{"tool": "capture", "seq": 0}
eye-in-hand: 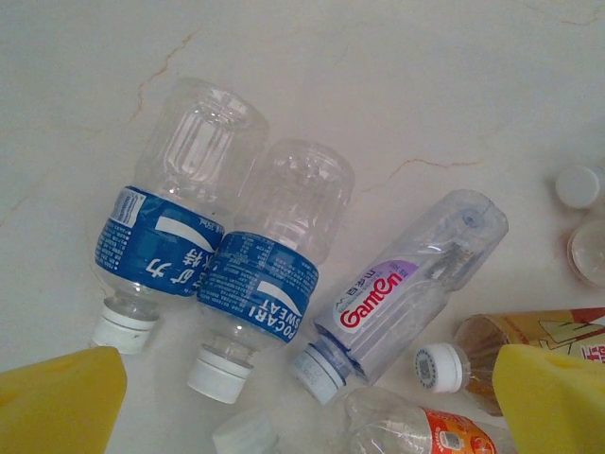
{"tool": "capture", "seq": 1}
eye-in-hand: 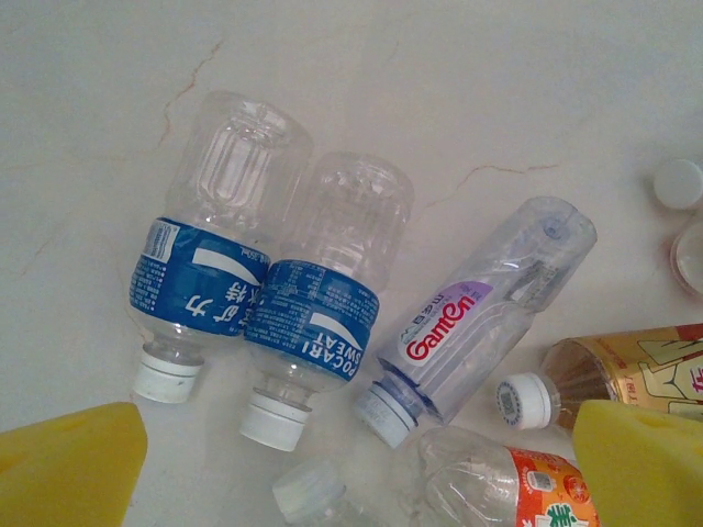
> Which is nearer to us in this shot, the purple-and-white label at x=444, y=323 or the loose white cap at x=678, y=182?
It looks like the purple-and-white label is nearer.
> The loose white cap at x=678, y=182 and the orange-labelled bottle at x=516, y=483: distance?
Around 25.6 cm.
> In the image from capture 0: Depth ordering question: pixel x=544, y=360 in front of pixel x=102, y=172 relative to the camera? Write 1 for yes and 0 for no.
1
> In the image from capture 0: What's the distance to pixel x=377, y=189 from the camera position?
Its depth is about 30.5 cm.
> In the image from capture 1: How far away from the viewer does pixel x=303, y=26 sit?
I'd estimate 33.0 cm.
